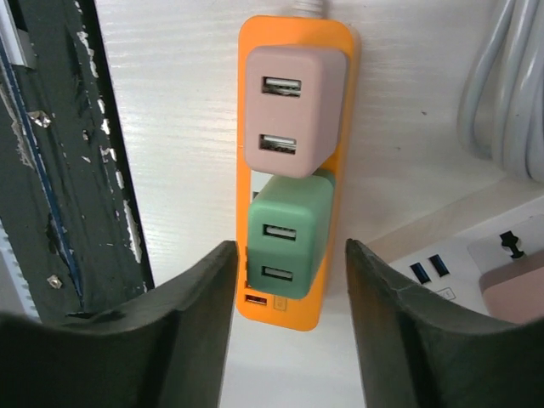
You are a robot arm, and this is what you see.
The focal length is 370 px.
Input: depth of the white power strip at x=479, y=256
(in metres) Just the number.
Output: 0.159
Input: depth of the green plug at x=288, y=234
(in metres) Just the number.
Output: 0.132
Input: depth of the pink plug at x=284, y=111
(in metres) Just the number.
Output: 0.114
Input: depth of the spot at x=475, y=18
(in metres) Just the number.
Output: 0.151
